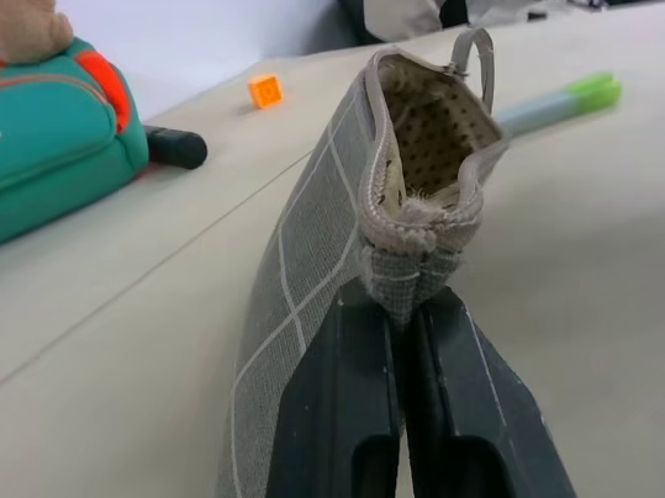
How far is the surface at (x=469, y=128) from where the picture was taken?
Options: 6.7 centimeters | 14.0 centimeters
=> 14.0 centimeters
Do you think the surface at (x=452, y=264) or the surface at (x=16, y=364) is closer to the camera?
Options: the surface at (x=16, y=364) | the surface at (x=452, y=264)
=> the surface at (x=452, y=264)
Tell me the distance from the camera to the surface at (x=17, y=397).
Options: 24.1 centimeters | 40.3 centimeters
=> 24.1 centimeters
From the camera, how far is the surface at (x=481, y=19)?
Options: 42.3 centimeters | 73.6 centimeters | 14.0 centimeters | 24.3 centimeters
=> 73.6 centimeters
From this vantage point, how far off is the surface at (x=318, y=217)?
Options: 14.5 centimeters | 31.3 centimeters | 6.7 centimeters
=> 14.5 centimeters
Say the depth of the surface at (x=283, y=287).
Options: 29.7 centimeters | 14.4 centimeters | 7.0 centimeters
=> 14.4 centimeters
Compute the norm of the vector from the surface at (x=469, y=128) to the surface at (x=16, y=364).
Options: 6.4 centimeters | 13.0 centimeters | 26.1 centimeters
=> 26.1 centimeters
